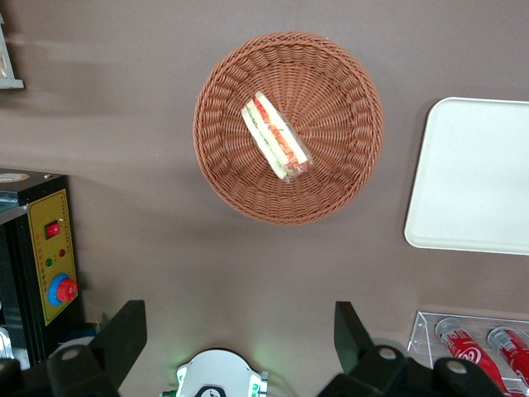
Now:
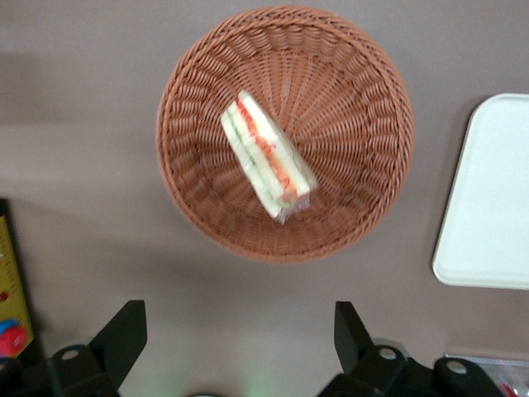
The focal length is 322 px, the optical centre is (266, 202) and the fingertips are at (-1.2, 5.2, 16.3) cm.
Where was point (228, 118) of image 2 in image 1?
[247, 111]
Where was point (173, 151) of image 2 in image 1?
[205, 136]
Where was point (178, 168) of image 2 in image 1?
[207, 149]
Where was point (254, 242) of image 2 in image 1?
[264, 208]
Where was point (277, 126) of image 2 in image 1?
[283, 116]
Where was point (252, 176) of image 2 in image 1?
[265, 151]
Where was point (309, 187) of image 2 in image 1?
[307, 159]
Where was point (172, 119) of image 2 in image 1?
[205, 111]
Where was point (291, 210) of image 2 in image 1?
[294, 176]
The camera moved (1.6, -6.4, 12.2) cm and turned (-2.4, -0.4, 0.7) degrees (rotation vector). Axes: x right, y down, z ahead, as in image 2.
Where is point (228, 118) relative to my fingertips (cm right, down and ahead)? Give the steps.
In image 1: (247, 111)
Lens distortion: small
With the camera's turn undone = (247, 111) rotated by (2.4, 0.4, -0.7) degrees = (248, 97)
Parallax in y = 97 − 118 = -21 px
Pixels from centre = 97 − 202 = -105 px
Depth = (focal length × move down − pixels from centre × move ahead) / parallax = (322 × (-6.4) − (-105) × 12.2) / (-21) = (-2060.8 − (-1281)) / (-21) = -779.8 / (-21) = 37.1 cm
Right of the camera = (x − centre x) × depth / focal length = (228 − 266) × 37.1 / 322 = -4.4 cm
Down from the camera = (y − centre y) × depth / focal length = (118 − 202) × 37.1 / 322 = -9.7 cm
Offset = (right, down, depth) − fingertips = (-4.4, -9.7, 37.1) − (-1.2, 5.2, 16.3) = (-3.2, -14.9, 20.8) cm
Is that point where the fingertips would close? no
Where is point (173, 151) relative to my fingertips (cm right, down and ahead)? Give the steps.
In image 1: (205, 136)
Lens distortion: small
With the camera's turn undone = (205, 136) rotated by (2.4, 0.4, -0.7) degrees = (206, 123)
Parallax in x = 206 − 173 = 33 px
Pixels from centre = 206 − 266 = -60 px
Depth = (focal length × move right − pixels from centre × move ahead) / parallax = (322 × 1.6 − (-60) × 12.2) / 33 = (515.2 − (-732)) / 33 = 1247.2 / 33 = 37.8 cm
Right of the camera = (x − centre x) × depth / focal length = (173 − 266) × 37.8 / 322 = -10.9 cm
Down from the camera = (y − centre y) × depth / focal length = (151 − 202) × 37.8 / 322 = -6.0 cm
Offset = (right, down, depth) − fingertips = (-10.9, -6.0, 37.8) − (-1.2, 5.2, 16.3) = (-9.7, -11.2, 21.5) cm
Is that point where the fingertips would close? no
